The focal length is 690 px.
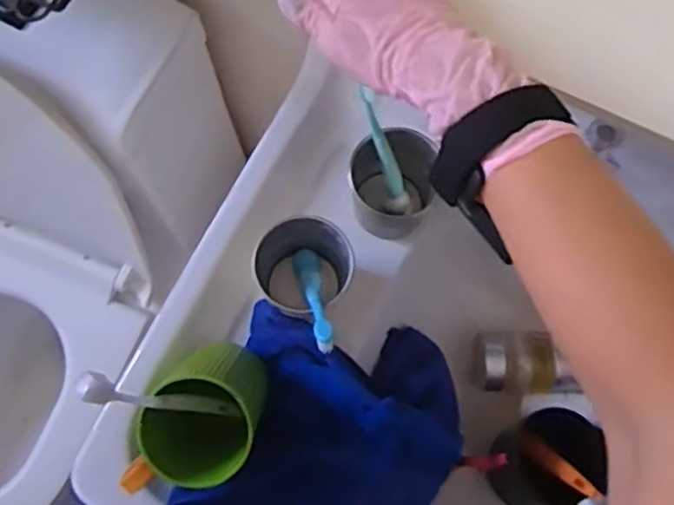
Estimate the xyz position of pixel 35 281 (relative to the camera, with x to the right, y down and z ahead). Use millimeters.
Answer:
(-438, 42, 1004)

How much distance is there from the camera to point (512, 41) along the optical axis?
19.35 inches

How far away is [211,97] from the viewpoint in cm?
80.1

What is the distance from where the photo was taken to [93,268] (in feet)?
3.216

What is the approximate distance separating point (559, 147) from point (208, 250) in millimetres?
347

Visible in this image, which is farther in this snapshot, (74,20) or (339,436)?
(74,20)

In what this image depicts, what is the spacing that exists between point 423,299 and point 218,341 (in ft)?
0.647

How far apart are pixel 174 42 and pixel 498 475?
1.700 ft

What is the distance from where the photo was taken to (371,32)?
14.56 inches

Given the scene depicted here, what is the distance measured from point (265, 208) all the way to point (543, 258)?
335 millimetres

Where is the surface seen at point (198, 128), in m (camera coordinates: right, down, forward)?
(-0.162, -0.145, 0.811)

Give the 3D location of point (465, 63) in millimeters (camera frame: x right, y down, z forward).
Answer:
(63, -92, 339)

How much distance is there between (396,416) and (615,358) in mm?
297

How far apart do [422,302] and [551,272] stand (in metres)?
0.351

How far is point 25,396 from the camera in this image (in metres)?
1.093

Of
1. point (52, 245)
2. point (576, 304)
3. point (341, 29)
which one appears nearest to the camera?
point (576, 304)

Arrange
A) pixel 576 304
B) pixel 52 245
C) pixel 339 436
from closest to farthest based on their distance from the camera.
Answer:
pixel 576 304 < pixel 339 436 < pixel 52 245

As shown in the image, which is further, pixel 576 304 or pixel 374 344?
pixel 374 344

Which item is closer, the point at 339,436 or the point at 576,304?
the point at 576,304

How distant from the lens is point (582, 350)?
0.293m

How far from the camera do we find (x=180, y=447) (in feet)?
1.560

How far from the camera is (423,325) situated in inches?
26.21

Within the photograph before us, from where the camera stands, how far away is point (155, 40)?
26.41 inches
